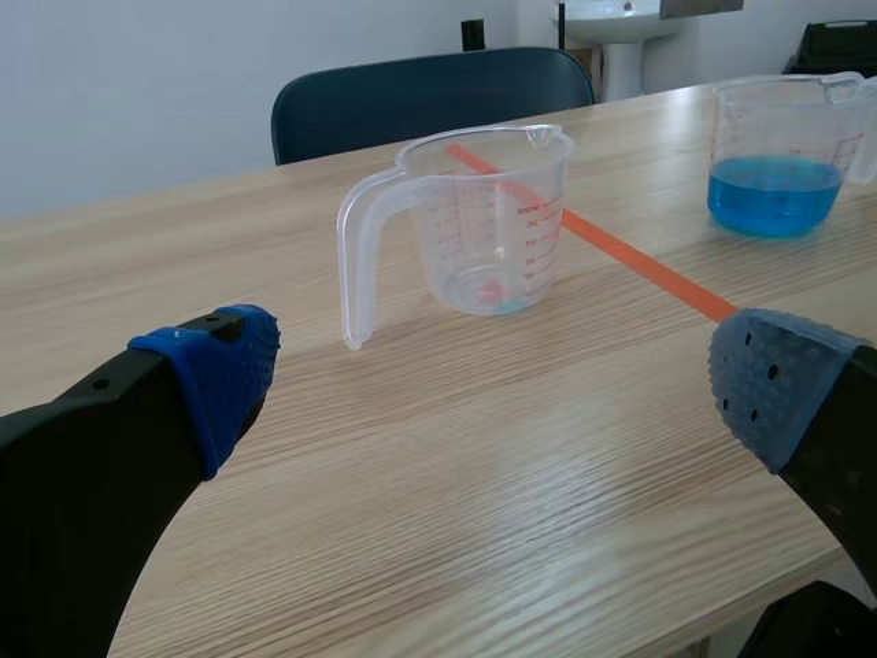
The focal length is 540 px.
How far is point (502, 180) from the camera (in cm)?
25.4
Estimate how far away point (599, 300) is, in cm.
31.2
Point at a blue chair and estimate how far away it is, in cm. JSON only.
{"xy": [426, 96], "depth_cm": 70.9}
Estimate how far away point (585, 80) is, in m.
0.719
